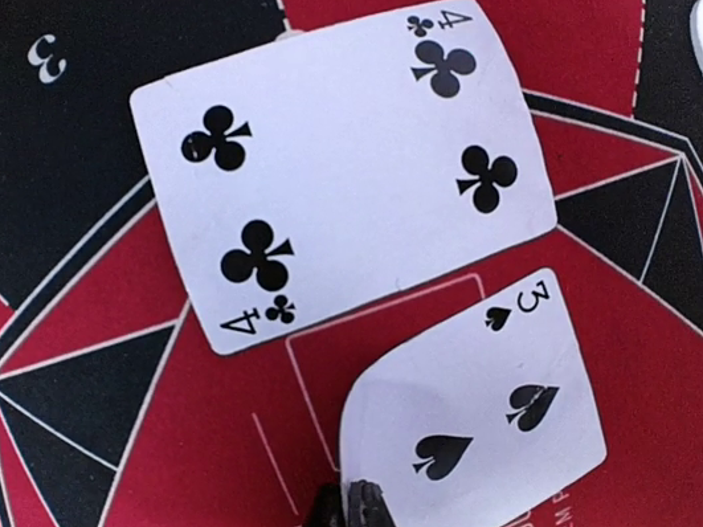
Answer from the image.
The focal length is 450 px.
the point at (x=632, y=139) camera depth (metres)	0.103
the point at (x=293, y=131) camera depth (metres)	0.092
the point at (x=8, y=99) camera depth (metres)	0.084
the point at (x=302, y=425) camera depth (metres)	0.097
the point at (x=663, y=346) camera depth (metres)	0.108
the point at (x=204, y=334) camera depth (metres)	0.093
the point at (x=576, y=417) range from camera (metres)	0.104
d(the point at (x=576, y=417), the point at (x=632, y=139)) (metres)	0.076
